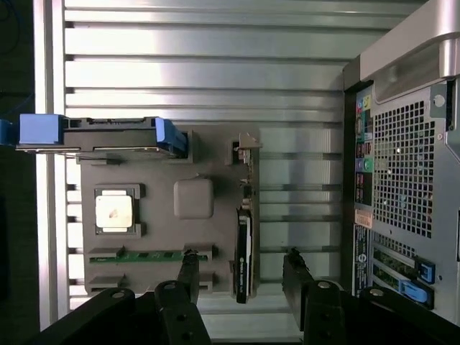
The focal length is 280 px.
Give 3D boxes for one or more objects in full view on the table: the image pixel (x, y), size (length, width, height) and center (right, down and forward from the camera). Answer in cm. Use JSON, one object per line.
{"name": "gray motherboard fixture", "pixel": [154, 191], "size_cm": [20.5, 20.2, 16.1], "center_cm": [-7.3, 4.4, 27.4]}

